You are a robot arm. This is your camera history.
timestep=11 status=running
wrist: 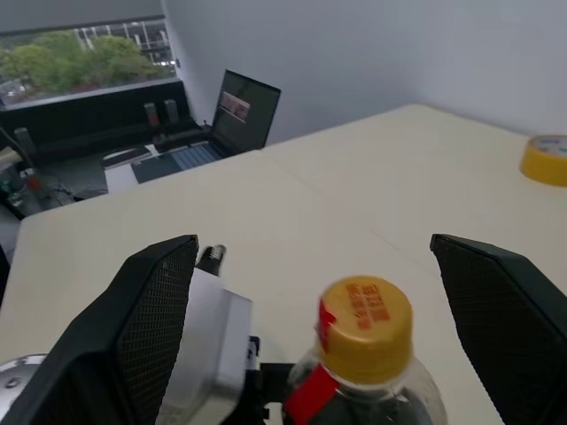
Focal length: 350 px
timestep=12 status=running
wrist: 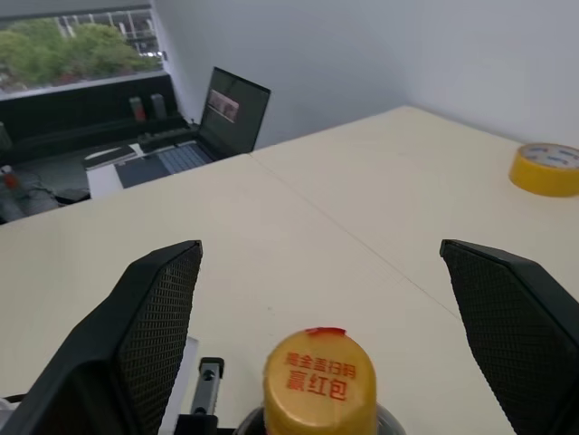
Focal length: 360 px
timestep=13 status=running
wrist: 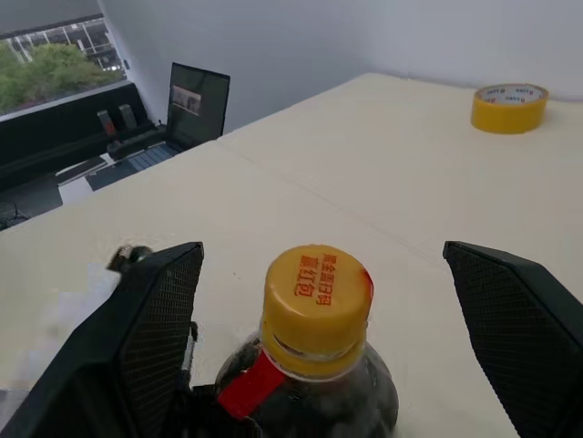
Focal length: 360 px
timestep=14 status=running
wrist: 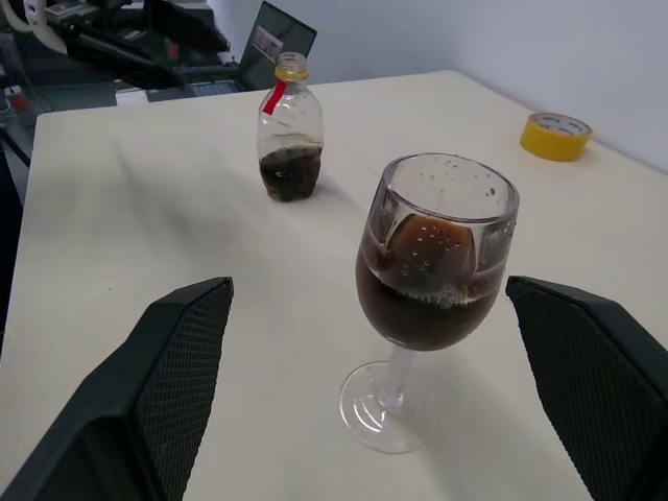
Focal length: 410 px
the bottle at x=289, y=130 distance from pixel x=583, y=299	15 in
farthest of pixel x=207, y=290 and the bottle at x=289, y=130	the bottle at x=289, y=130
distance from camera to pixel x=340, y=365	12 in
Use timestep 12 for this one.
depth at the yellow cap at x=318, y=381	4 in
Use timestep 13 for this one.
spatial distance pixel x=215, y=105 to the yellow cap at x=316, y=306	35 in
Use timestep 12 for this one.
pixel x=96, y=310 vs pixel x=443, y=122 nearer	pixel x=96, y=310
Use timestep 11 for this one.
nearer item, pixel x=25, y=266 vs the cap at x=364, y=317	the cap at x=364, y=317
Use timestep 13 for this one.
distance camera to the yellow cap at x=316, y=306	3 in
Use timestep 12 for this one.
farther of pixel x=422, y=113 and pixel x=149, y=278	pixel x=422, y=113
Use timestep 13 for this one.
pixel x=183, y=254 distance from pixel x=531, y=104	22 in
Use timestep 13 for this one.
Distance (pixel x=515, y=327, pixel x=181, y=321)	3 in
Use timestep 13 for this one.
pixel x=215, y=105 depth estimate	35 in
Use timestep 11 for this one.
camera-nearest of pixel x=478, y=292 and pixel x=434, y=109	pixel x=478, y=292
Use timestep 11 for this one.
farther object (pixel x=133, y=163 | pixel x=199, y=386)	pixel x=133, y=163
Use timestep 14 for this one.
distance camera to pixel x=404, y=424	11 in
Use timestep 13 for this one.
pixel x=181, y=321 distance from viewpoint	3 in
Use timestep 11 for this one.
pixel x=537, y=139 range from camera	21 in
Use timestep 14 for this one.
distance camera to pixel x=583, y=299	3 in
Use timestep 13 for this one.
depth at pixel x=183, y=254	4 in
